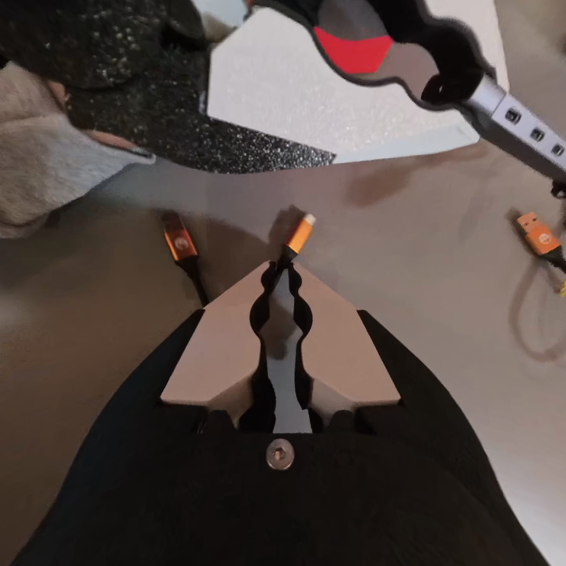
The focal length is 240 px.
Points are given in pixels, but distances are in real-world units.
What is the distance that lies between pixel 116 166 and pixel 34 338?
0.351ft

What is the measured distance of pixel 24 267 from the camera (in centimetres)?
14.2

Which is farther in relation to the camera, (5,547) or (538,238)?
(538,238)

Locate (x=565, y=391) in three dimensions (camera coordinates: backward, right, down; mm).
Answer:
(-159, 186, 72)

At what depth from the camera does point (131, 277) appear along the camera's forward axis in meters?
0.147

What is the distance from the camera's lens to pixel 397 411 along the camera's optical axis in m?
0.061

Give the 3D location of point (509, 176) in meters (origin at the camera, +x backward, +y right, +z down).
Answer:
(-0.185, 0.171, -0.080)

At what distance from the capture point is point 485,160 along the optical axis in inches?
7.30

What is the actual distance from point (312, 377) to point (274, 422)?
0.089 metres

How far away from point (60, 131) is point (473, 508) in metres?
0.174

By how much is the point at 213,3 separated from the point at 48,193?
11.9cm

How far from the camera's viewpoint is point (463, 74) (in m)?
0.079

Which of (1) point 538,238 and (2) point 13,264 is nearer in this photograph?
(2) point 13,264

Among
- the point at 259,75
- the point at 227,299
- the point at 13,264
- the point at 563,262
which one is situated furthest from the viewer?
the point at 563,262

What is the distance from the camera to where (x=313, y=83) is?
6.7 centimetres

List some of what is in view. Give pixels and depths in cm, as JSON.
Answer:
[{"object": "orange usb-c plug", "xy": [299, 232], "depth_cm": 15.5}, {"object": "grey table", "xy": [400, 278], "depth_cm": 16.3}, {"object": "wider orange plug", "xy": [538, 235], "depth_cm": 16.9}]

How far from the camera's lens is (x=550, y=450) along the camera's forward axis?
15.1cm

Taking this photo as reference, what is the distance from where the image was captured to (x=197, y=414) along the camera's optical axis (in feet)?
0.201
